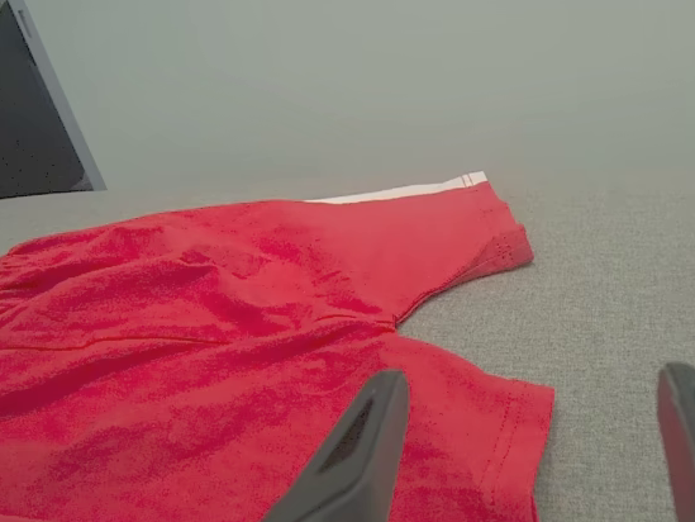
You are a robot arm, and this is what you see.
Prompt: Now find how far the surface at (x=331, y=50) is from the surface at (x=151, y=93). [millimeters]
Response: ~281mm

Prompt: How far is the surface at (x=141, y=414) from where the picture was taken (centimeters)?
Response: ~28cm

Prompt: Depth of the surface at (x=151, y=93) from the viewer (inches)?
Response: ~39in

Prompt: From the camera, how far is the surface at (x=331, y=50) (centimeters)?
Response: ~86cm

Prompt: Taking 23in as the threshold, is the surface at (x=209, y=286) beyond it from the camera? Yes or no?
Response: no

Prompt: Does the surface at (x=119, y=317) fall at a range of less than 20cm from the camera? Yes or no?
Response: no

